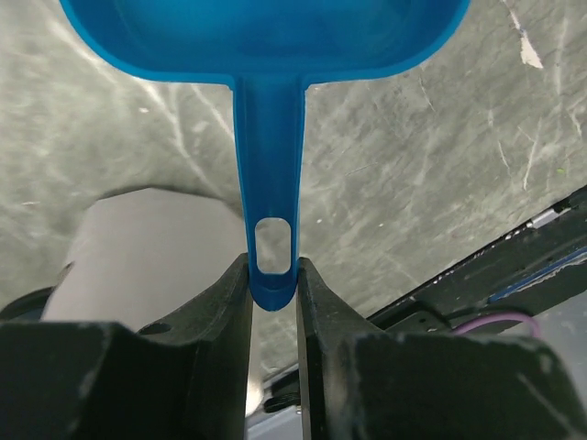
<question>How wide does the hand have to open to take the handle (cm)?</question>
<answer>1.7 cm</answer>
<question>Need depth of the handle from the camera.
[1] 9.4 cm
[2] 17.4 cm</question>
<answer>1</answer>
